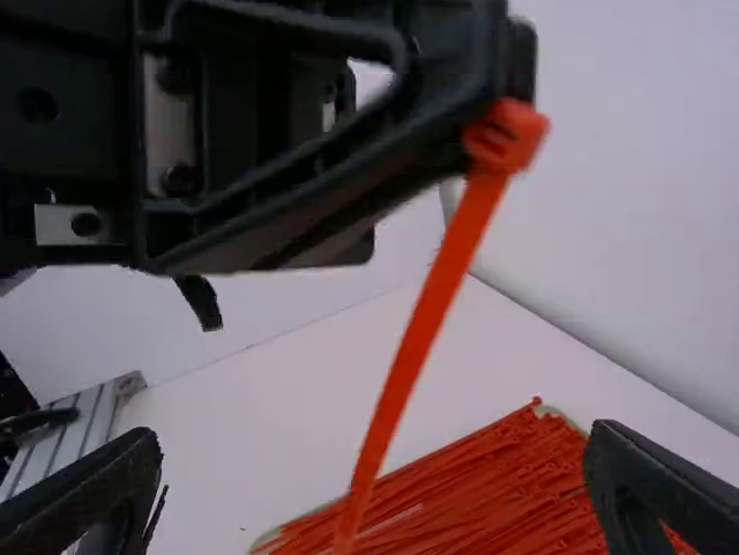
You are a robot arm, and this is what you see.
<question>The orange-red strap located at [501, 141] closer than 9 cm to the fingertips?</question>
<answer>yes</answer>
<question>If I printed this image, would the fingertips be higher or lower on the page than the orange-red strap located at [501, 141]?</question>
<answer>lower</answer>
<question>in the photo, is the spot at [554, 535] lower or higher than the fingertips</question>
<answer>lower</answer>
